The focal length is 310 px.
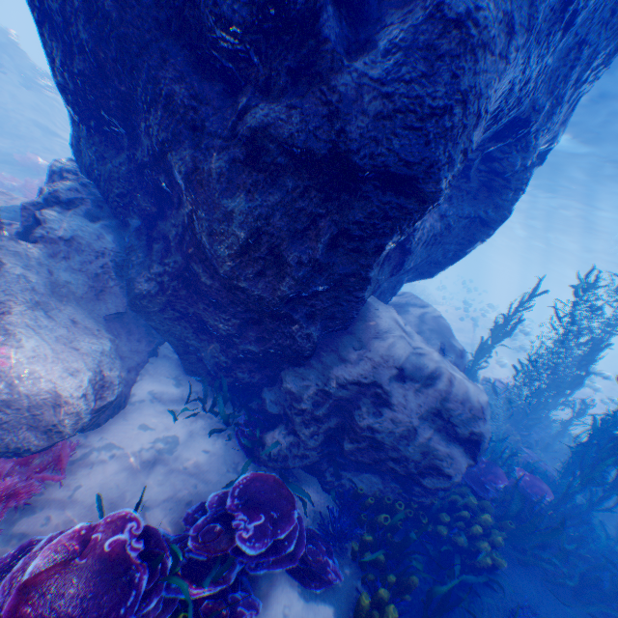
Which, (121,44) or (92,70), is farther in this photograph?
(92,70)

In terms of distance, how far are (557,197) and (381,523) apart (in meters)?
26.0

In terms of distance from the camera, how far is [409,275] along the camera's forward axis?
8.02 m

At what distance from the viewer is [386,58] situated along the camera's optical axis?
348 centimetres

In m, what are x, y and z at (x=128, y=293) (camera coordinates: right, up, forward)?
(-3.13, 0.28, 5.38)

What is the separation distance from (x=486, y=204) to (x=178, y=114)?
235 inches

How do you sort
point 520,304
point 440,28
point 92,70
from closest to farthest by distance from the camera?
point 440,28 < point 92,70 < point 520,304

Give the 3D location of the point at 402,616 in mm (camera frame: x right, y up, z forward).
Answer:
(1318, -4351, 4371)

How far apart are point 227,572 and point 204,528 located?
1.82 ft

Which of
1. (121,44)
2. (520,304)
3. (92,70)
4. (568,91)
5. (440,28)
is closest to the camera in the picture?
(440,28)

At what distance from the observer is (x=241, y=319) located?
16.7 feet

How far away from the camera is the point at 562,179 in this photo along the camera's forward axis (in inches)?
747

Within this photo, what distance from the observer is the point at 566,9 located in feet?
13.5

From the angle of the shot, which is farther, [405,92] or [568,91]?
[568,91]

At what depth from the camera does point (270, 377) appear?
5.90 metres

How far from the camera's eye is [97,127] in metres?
4.85

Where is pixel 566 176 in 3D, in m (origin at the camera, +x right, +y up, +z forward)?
(15.34, 7.92, 18.42)

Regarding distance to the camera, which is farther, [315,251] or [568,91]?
[568,91]

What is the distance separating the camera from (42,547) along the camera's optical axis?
9.16 feet

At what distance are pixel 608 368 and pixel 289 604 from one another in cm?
6012

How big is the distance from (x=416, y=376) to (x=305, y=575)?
10.5ft

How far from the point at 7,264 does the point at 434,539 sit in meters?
8.08

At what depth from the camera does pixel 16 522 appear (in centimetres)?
328
